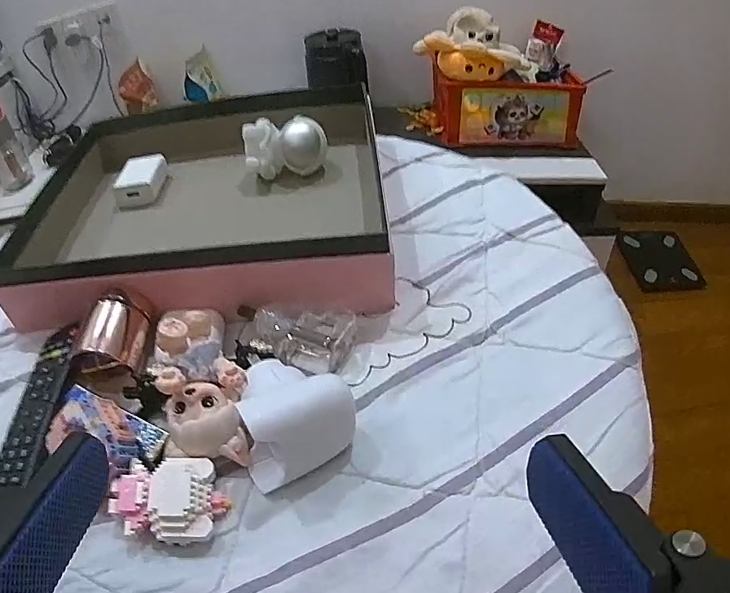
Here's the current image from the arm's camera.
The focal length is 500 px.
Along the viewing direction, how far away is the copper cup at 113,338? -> I'd estimate 26.6 centimetres.
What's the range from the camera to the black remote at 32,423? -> 24.0 centimetres, roughly.
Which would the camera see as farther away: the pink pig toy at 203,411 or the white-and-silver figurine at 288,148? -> I think the white-and-silver figurine.
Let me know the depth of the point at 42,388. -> Roughly 26.1 centimetres.
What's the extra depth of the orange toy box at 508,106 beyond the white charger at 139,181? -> Approximately 59.8 centimetres.
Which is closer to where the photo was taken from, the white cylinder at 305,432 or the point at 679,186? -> Looks like the white cylinder at 305,432.
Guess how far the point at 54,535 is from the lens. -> Roughly 7.4 centimetres.
